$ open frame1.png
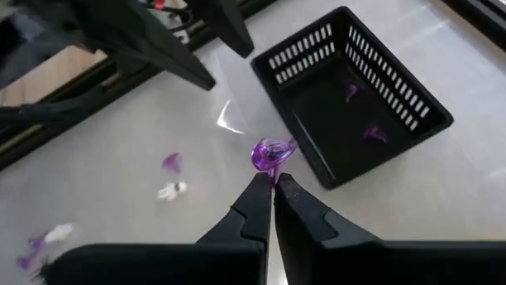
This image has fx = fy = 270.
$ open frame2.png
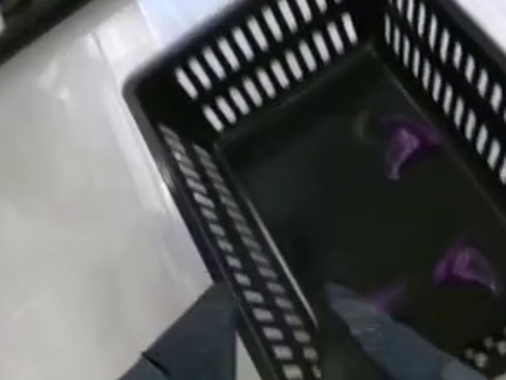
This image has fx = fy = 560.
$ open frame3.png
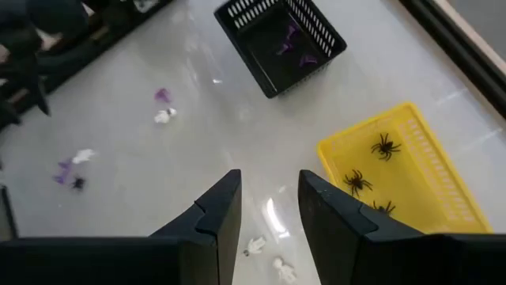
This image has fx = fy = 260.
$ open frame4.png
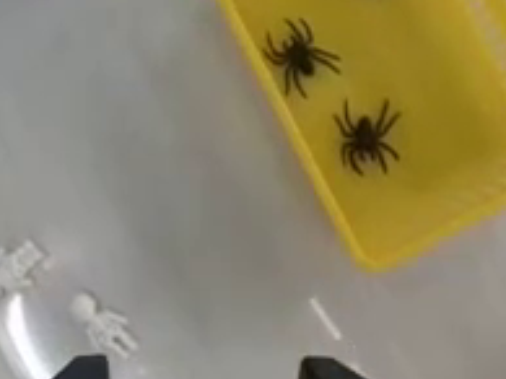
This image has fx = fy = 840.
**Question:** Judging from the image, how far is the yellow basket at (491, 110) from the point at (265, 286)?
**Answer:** 4.8 in.

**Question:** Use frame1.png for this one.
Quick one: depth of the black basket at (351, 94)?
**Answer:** 11.4 in.

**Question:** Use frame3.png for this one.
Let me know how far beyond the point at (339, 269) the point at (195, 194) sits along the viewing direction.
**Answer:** 12.2 in.

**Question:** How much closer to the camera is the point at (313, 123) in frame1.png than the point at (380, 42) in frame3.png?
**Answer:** 2.2 in.

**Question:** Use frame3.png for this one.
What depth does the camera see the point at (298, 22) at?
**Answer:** 14.7 in.

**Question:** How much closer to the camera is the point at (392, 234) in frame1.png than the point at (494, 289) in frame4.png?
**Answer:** 5.8 in.

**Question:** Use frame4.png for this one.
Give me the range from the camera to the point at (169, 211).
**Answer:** 14.7 in.

